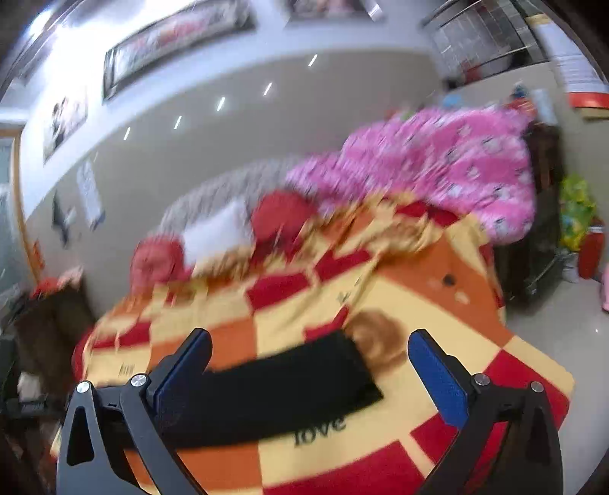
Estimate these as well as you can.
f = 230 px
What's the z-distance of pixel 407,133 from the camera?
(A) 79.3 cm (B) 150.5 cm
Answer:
(A) 79.3 cm
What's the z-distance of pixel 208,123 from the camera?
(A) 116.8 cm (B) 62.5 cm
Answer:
(A) 116.8 cm
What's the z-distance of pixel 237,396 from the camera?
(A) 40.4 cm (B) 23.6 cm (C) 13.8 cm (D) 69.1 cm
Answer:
(B) 23.6 cm
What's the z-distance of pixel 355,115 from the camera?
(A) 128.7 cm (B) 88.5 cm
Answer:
(A) 128.7 cm
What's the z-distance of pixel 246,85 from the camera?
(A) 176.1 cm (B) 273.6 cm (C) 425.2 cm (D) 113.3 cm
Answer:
(D) 113.3 cm
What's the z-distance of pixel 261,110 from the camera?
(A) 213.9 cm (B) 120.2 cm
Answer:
(B) 120.2 cm
